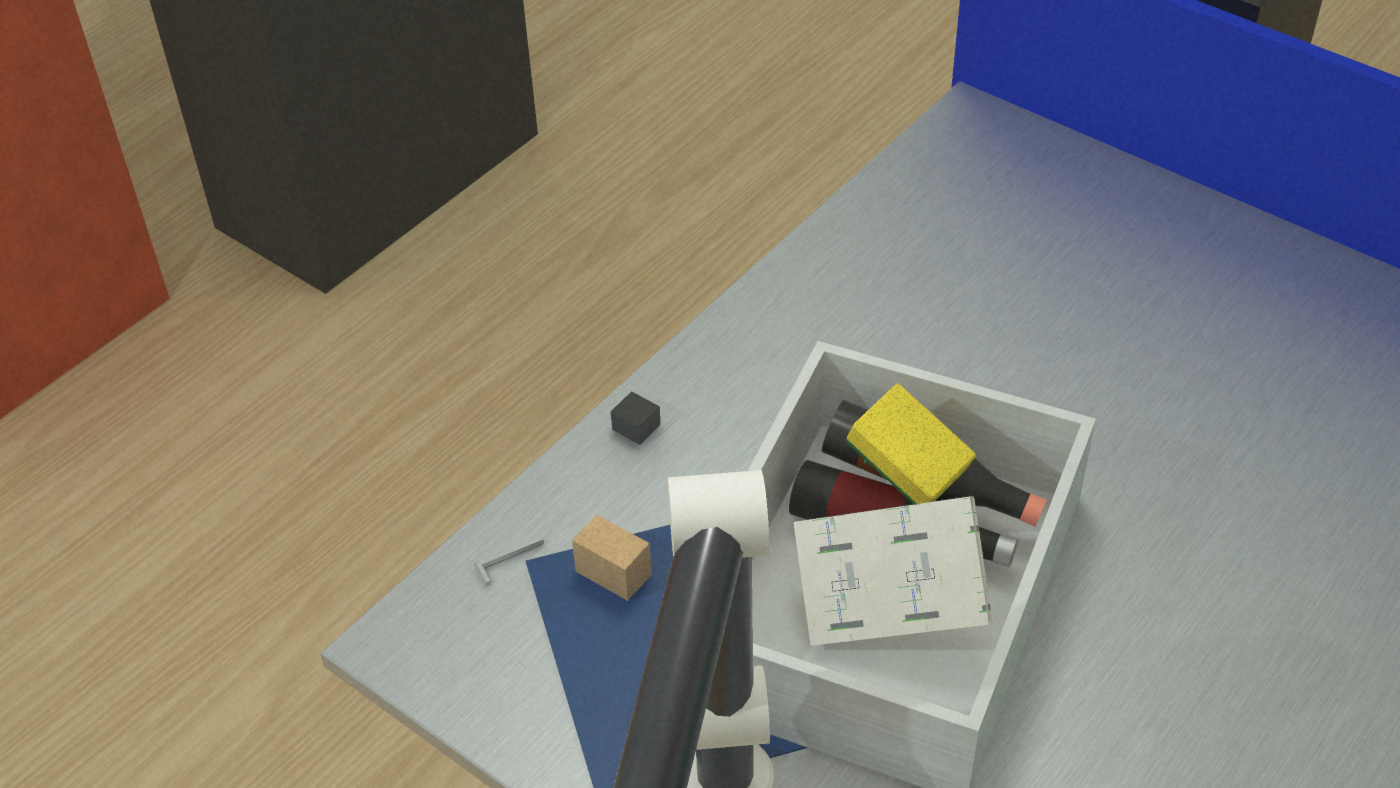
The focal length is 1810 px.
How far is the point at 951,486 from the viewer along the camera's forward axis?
183.3cm

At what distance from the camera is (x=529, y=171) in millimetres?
3251

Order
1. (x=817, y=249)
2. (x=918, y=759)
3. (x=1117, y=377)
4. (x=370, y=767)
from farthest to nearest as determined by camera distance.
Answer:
(x=370, y=767) → (x=817, y=249) → (x=1117, y=377) → (x=918, y=759)

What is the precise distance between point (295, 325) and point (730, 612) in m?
1.712

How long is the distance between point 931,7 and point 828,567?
6.760 feet

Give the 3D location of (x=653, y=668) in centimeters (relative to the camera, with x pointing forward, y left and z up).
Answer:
(132.8, 3.4, -20.2)

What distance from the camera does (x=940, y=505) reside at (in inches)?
68.08

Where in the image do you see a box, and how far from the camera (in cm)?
[612, 557], 180.4 cm

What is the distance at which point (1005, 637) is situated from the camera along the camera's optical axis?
5.394ft

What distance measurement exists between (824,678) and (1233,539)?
0.520m

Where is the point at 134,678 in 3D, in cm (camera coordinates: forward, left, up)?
(251.0, 78.5, -39.5)

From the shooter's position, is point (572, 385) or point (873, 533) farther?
point (572, 385)

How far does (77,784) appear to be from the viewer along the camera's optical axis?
239.5 centimetres

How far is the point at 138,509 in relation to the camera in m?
2.722

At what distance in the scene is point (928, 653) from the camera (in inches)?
69.90

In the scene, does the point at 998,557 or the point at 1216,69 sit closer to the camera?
the point at 998,557

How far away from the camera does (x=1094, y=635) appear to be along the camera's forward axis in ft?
5.882

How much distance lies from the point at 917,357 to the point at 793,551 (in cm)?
32.2

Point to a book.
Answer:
(893, 571)
